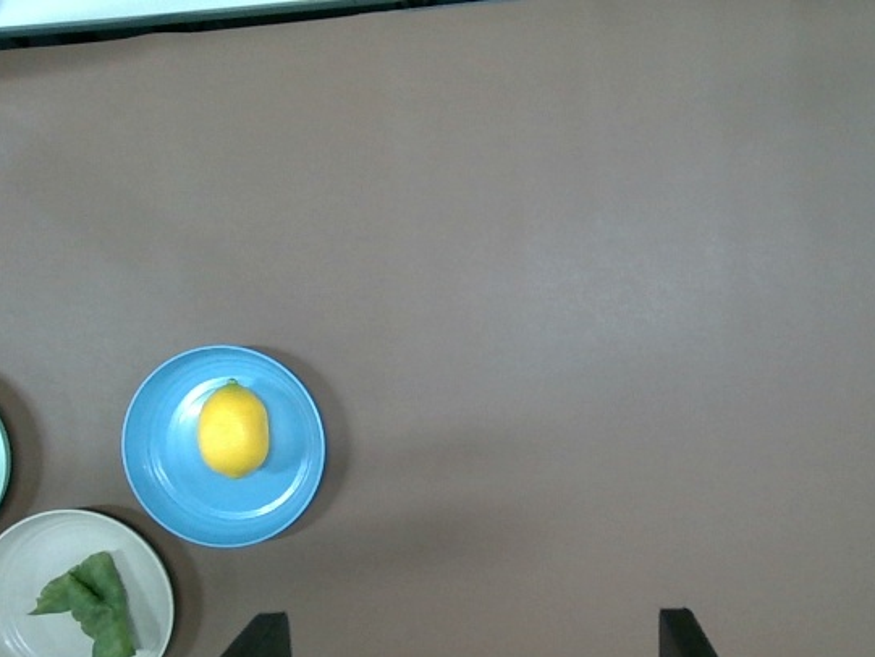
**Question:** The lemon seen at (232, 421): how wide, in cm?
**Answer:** 6.9 centimeters

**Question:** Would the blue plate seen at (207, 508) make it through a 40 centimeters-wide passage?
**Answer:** Yes

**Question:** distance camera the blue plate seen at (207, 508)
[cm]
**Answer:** 61.9 centimeters

